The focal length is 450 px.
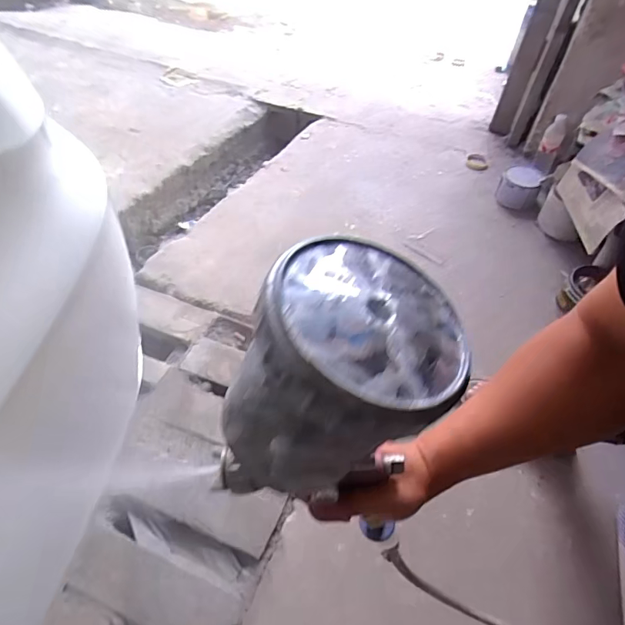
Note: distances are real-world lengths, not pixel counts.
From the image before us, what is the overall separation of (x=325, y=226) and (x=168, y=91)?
1069mm

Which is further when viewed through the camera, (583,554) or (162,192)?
(162,192)

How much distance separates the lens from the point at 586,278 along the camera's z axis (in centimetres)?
117.5

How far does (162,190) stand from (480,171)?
1161 millimetres

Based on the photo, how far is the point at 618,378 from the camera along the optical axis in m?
0.340

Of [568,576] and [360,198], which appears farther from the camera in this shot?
[360,198]

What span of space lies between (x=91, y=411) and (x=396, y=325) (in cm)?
48.1

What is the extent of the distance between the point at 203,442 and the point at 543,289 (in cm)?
100.3

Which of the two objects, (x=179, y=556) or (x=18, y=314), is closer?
(x=18, y=314)

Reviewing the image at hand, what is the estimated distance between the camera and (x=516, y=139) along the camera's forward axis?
5.829 ft

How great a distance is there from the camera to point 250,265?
1298 millimetres

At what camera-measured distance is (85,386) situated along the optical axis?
0.542 m

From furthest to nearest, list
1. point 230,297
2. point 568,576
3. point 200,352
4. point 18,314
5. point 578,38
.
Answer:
point 578,38 > point 230,297 > point 200,352 > point 568,576 > point 18,314

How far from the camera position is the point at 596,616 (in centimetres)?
75.7

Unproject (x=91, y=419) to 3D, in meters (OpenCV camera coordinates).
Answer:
(-0.268, 0.130, 0.547)

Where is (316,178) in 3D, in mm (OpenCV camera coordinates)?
(15, -463, 1561)

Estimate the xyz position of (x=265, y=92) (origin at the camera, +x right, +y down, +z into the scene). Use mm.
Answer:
(-199, -940, 1937)

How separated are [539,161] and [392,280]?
1684mm

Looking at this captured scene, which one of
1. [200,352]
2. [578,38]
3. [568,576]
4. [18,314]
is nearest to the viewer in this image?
[18,314]

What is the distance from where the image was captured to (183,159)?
1612 mm

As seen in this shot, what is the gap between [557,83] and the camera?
1.545 metres

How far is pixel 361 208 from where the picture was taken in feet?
4.894

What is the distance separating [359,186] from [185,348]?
0.854 m
